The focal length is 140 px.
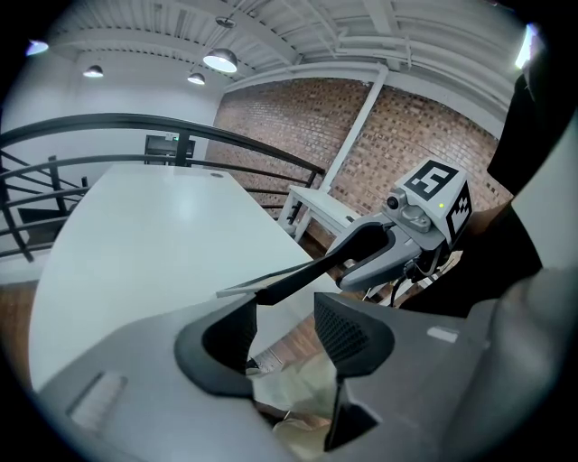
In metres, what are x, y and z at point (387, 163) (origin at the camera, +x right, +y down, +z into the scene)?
(1.095, -0.732, 1.234)

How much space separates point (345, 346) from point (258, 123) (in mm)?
3473

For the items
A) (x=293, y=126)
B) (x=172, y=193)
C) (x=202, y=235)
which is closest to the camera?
(x=202, y=235)

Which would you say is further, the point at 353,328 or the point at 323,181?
the point at 323,181

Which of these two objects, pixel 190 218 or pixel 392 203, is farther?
pixel 190 218

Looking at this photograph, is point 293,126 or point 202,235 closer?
point 202,235

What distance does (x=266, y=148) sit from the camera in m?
0.982

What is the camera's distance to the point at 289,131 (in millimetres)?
2037

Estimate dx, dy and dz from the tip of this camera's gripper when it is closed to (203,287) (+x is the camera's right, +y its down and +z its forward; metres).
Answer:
(-0.150, 0.043, 0.083)

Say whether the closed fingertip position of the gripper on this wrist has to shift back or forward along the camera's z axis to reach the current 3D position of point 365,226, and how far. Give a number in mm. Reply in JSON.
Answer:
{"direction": "forward", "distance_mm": 65}

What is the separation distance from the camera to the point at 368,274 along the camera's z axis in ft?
0.388

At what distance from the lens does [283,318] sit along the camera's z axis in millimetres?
208

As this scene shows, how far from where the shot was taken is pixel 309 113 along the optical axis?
5.719ft

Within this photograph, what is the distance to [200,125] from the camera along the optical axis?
1.900ft

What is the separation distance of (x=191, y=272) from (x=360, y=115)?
1.958m

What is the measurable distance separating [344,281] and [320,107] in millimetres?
2428

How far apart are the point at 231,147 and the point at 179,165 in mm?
3386

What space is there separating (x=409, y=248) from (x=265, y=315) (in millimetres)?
222

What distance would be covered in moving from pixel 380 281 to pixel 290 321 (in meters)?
0.165

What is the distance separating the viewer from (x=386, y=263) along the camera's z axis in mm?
115

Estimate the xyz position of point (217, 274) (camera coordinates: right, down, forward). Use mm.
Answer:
(-131, 82, 222)

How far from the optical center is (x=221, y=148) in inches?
145.05

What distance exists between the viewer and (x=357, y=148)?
4.673 feet

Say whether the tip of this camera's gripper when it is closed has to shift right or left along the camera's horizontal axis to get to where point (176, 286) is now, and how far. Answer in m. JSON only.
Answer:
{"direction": "left", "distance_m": 0.188}

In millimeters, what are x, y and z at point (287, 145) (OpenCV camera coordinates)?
(-32, -1431, 2105)

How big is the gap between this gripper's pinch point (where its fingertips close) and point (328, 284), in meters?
0.245

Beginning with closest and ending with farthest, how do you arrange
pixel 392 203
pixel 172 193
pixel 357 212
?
1. pixel 392 203
2. pixel 172 193
3. pixel 357 212
